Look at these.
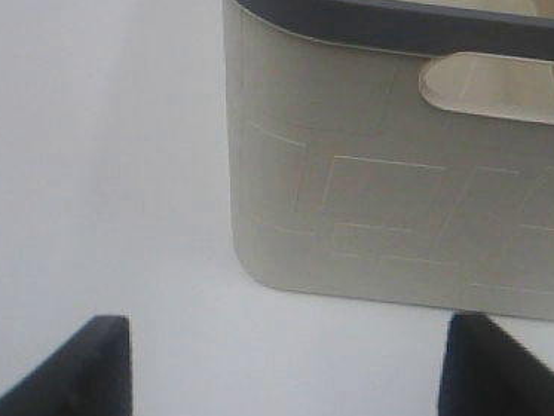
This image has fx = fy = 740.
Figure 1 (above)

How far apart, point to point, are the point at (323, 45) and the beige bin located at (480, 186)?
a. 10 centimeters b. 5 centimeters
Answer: a
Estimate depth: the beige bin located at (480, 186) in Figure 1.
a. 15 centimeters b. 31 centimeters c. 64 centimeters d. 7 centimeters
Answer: b
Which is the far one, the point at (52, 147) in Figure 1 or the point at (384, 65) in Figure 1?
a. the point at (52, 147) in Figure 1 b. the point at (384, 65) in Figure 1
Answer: a
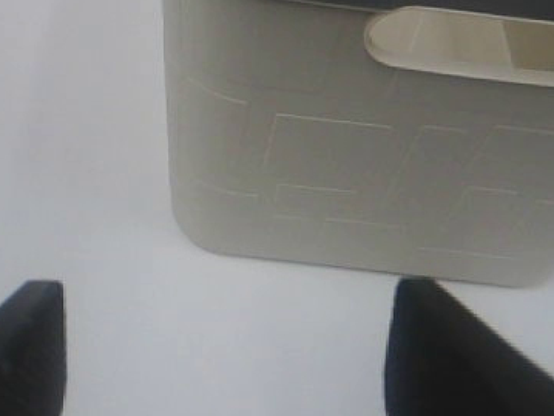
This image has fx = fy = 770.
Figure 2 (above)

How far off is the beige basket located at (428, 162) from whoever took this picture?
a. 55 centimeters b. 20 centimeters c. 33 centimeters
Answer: c
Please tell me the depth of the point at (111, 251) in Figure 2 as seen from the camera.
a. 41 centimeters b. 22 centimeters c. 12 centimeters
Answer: a
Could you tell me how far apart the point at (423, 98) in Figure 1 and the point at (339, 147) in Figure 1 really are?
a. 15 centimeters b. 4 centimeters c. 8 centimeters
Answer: b
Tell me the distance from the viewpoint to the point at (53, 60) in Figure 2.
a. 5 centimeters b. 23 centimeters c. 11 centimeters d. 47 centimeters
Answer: d
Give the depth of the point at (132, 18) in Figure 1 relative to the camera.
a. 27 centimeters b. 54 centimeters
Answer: b
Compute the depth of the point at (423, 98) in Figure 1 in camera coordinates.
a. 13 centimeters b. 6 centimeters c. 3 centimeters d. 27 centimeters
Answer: d
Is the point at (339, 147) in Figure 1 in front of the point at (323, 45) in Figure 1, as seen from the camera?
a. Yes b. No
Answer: b
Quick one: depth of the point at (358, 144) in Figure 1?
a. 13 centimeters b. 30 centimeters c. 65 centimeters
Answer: b
